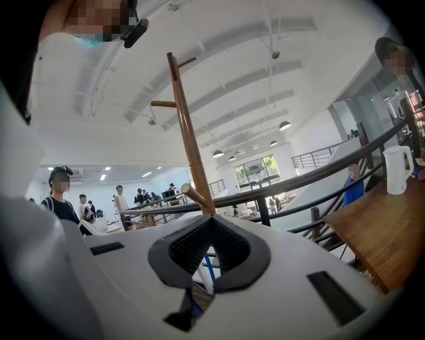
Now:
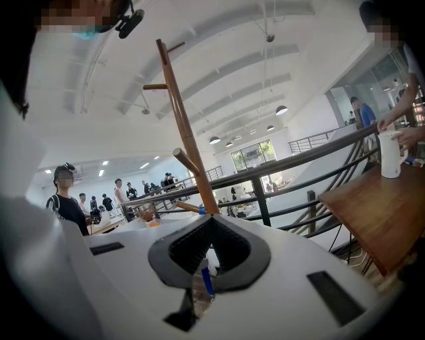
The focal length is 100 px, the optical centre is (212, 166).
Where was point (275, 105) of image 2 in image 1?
[279, 120]
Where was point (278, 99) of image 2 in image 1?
[282, 114]
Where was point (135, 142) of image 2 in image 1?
[139, 151]
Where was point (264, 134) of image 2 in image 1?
[267, 149]
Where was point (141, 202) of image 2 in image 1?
[140, 211]
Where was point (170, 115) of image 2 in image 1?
[175, 127]
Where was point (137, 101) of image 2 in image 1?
[144, 112]
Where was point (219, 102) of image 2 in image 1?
[224, 117]
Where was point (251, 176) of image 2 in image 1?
[255, 196]
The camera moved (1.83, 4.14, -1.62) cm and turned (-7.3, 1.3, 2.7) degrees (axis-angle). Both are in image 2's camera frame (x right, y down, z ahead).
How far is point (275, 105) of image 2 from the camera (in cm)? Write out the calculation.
Same point in image 1: (279, 120)
Lens distortion: too large to triangulate
Depth by eye ≈ 444.1 cm
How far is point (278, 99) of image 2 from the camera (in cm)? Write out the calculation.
Same point in image 1: (282, 114)
Lens distortion: too large to triangulate
Depth by eye ≈ 399.6 cm
